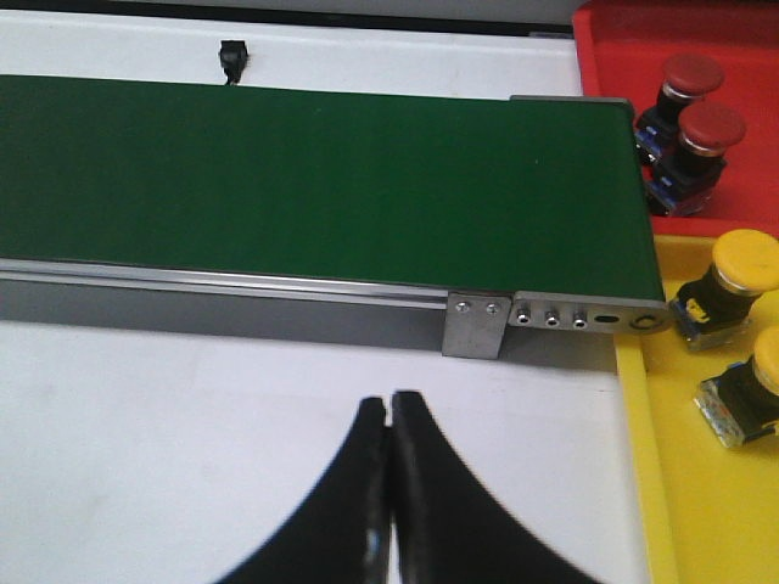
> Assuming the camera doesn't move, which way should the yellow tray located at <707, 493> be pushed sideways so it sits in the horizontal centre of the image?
left
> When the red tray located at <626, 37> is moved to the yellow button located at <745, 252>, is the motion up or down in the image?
down
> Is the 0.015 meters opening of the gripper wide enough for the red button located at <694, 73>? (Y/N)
N
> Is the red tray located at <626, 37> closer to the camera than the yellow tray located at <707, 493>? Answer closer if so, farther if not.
farther
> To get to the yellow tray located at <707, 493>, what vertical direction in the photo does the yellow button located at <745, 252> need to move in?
down
